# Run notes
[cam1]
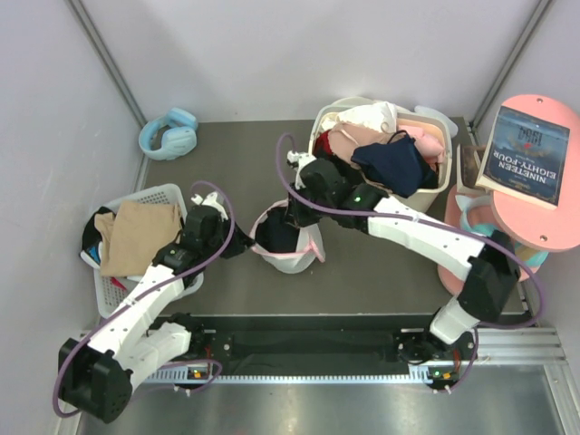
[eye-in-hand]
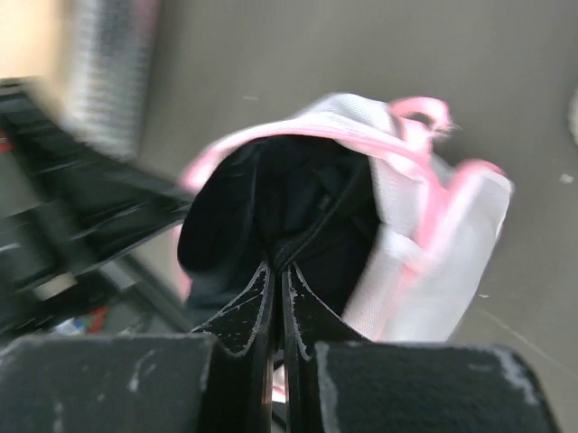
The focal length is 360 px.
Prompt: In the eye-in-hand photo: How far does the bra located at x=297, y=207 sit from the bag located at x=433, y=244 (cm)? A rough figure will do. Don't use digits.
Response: Seven centimetres.

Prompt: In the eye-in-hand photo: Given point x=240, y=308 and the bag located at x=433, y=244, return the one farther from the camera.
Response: The bag located at x=433, y=244.

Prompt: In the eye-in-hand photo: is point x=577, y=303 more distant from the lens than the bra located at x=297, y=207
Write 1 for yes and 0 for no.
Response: 1

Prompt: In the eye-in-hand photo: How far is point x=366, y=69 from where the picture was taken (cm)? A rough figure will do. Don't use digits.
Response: Thirty-one centimetres.

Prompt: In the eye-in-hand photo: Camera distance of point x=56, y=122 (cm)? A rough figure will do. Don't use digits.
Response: Seventeen centimetres.

